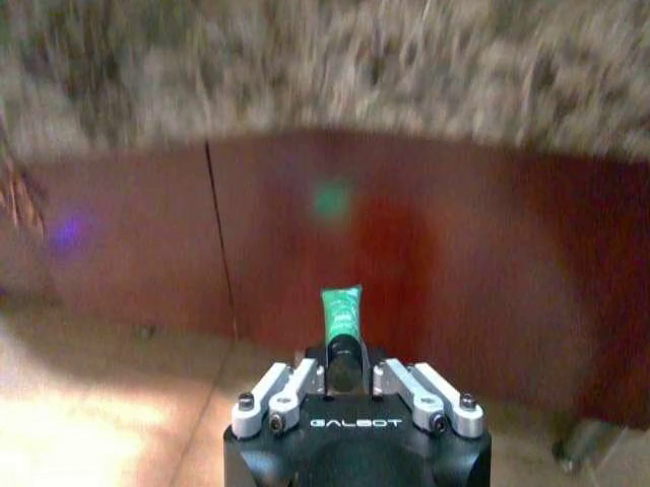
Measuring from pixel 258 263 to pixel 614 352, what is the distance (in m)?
0.583

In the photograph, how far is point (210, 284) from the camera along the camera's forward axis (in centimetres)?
63.1

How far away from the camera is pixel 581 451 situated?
68.7 centimetres

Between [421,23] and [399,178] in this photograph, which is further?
[399,178]

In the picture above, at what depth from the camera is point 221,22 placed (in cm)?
32.0

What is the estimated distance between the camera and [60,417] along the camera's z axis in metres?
0.791

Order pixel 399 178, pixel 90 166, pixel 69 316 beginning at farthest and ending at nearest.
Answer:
pixel 69 316, pixel 90 166, pixel 399 178

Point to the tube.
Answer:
(339, 314)

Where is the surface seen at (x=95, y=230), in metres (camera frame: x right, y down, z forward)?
(-0.451, -0.028, 0.635)

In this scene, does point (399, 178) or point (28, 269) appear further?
point (28, 269)

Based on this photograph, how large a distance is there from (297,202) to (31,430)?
0.793 metres

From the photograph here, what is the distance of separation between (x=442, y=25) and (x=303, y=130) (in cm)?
20.0

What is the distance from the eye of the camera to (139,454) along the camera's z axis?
73.6 centimetres

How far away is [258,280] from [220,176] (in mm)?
159

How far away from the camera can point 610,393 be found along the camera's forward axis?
21.56 inches

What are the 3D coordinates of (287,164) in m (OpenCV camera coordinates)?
(-0.060, -0.094, 0.486)

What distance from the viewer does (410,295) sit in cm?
54.4

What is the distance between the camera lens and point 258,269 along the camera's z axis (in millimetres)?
589
